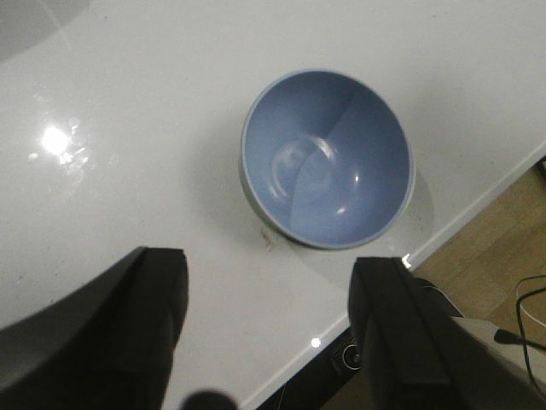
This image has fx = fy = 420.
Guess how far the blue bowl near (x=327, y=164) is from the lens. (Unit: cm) 36.7 centimetres.
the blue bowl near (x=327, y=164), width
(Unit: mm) 133 millimetres.
